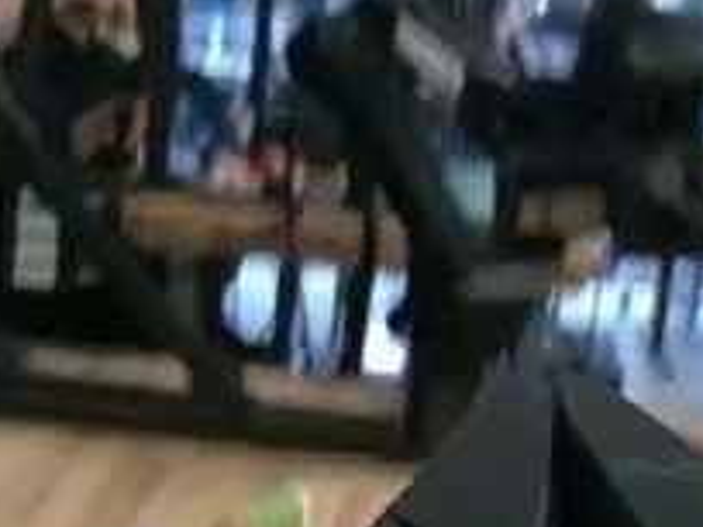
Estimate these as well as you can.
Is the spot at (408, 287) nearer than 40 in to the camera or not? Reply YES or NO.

YES

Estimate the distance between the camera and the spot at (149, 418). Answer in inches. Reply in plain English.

Maybe 31.7 in.

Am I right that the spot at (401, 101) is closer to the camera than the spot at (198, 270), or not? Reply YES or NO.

YES

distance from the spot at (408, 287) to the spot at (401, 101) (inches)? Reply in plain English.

Approximately 5.8 in.

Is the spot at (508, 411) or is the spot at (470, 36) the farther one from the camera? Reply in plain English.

Farther: the spot at (470, 36)

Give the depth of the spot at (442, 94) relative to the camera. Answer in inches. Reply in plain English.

Roughly 30.7 in from the viewpoint.

